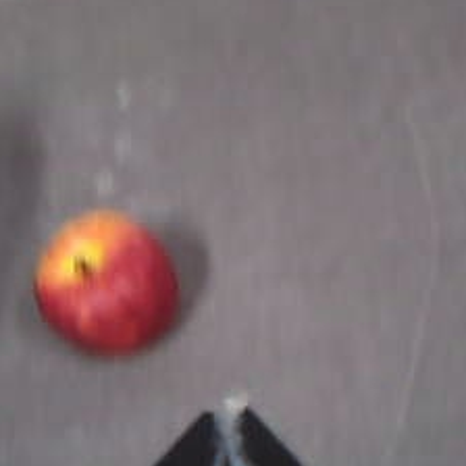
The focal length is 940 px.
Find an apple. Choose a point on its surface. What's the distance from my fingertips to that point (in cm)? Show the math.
Where the fingertips would meet: at (230, 434), depth ≈ 13.4 cm
Apple: at (105, 281), depth ≈ 48.0 cm
Ahead = object depth - fingertip depth = 48.0 - 13.4 = 34.6 cm
Right of the fingertips ≈ -6.4 cm
Down from the fingertips ≈ -1.1 cm
Total distance = sqrt(ahead^2 + right^2 + down^2) = sqrt(34.6^2 + (-6.4)^2 + (-1.1)^2) = 35.2 cm
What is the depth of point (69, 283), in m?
0.482
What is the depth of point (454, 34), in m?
0.605
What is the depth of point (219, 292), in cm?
53.1
